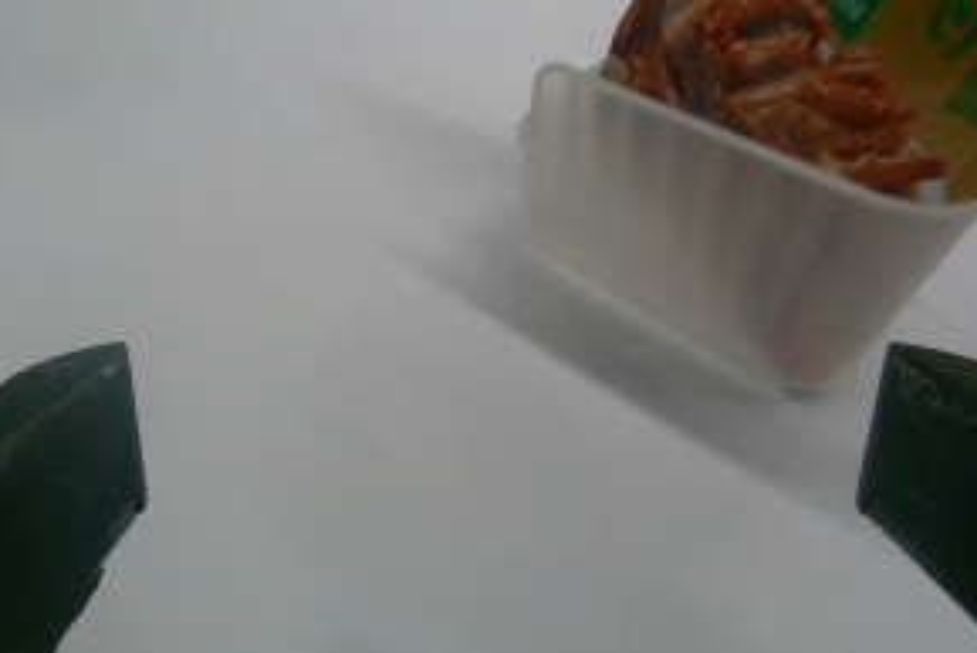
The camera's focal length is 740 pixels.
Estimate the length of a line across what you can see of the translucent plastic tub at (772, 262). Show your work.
True size ≈ 13.2 cm
Opposite edges: (528, 191), (920, 281)
Apparent size = √((920 − 528)² + (281 − 191)²) = 402 px
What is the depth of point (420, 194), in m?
0.328
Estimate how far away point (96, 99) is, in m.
0.385
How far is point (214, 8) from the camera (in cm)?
44.7
